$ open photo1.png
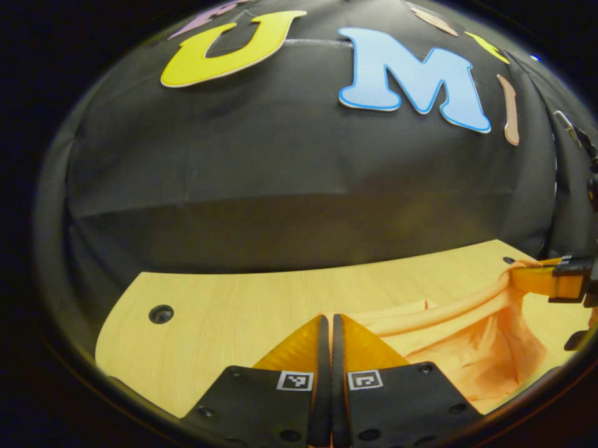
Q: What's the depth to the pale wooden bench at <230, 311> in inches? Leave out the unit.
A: 11.5
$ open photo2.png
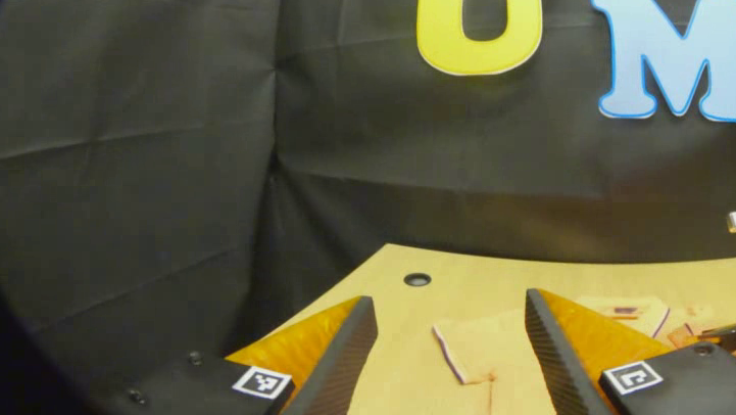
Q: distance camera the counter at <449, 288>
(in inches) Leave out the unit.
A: 25.3
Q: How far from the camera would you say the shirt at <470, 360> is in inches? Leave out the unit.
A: 17.1
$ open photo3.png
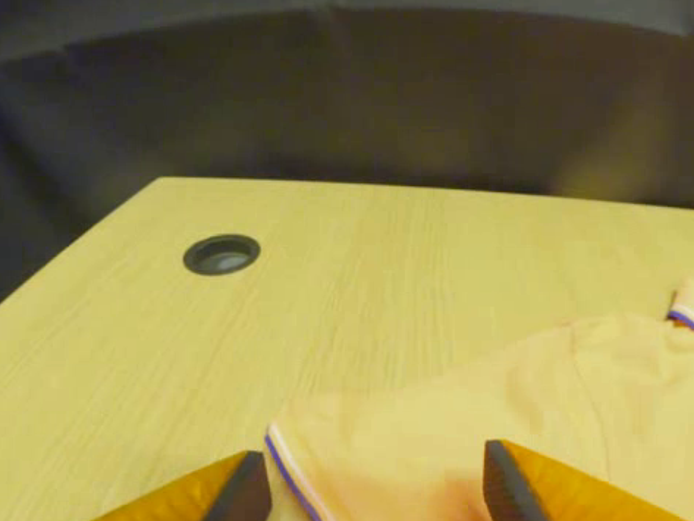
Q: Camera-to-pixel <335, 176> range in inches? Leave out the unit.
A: 17.7
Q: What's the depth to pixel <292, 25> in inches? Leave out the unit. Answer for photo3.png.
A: 14.7
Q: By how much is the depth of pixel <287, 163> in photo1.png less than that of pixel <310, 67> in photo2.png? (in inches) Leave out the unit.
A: 23.0
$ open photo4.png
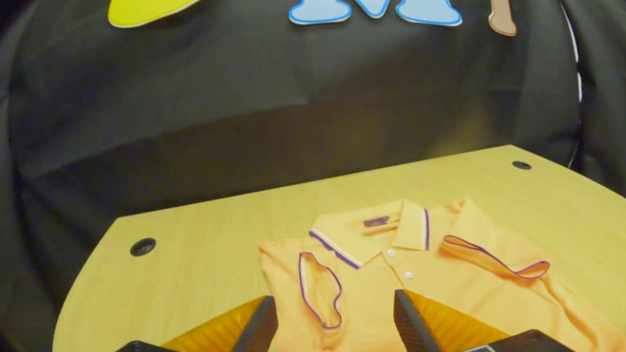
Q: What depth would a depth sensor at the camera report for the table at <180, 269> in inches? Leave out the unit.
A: 12.3
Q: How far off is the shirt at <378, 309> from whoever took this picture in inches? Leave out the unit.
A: 8.8
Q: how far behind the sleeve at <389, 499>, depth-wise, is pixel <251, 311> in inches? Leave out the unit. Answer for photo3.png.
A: 4.3
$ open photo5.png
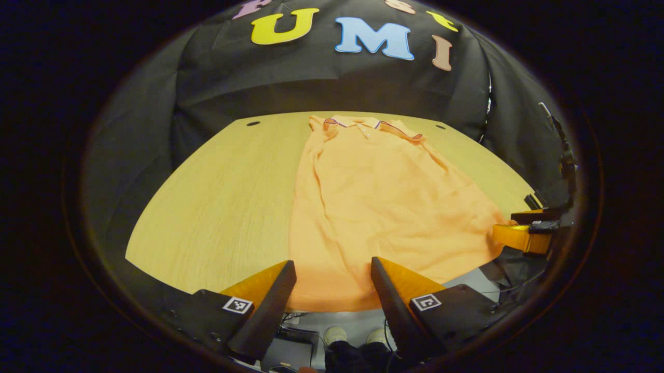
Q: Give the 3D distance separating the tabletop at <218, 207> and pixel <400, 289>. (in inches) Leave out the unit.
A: 10.5
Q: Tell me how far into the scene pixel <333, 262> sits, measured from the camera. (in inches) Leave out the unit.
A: 6.5
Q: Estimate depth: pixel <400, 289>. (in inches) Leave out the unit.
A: 3.4
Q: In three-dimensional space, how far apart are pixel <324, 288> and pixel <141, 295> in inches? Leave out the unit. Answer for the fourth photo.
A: 10.2
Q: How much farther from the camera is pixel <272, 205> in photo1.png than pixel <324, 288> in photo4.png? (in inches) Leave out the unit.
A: 3.7
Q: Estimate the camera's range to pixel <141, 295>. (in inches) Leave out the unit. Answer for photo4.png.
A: 10.1
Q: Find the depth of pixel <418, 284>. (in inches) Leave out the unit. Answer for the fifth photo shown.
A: 3.4
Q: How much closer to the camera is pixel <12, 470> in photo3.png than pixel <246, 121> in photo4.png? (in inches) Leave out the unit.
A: 13.0
